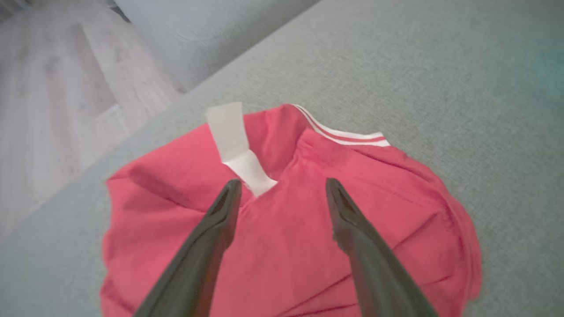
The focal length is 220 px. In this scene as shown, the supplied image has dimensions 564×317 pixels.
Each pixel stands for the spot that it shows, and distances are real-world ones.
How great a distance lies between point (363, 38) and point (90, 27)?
1.854 m

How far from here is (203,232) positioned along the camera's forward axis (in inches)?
2.91

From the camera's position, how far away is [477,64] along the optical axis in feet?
0.621

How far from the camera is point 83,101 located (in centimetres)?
94.4

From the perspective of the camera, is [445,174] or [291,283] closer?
[291,283]

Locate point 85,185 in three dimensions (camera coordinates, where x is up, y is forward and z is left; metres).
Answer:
(-0.019, 0.240, 0.228)

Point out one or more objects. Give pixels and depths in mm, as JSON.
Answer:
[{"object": "garment", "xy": [282, 237], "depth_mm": 122}, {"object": "wooden floor", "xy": [53, 109], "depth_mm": 972}]

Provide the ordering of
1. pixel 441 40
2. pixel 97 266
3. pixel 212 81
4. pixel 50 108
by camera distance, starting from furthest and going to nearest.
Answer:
pixel 50 108
pixel 212 81
pixel 441 40
pixel 97 266

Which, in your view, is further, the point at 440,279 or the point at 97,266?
the point at 97,266

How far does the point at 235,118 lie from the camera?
137 mm

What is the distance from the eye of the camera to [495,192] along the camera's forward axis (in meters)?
0.146

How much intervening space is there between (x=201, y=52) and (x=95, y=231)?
0.345m

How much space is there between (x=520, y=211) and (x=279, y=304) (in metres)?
0.172

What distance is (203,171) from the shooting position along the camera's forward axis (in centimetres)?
14.4

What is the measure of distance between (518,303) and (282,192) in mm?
160

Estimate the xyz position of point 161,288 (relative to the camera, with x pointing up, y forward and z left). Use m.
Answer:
(-0.035, 0.061, 0.035)

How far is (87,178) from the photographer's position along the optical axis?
0.245 metres

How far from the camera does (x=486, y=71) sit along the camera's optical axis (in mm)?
185
